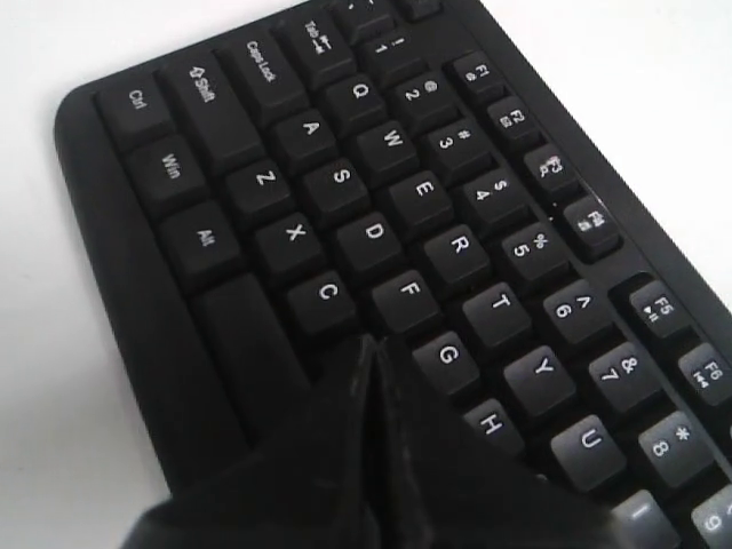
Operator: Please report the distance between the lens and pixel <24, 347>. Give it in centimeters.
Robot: 15.5 cm.
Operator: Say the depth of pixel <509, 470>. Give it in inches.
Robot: 2.7 in.
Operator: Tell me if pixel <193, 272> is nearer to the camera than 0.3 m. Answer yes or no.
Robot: Yes.
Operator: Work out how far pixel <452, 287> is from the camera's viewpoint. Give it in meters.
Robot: 0.150 m.
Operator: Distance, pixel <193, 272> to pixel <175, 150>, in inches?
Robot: 1.5 in.
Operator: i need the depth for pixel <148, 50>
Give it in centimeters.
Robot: 19.7 cm.
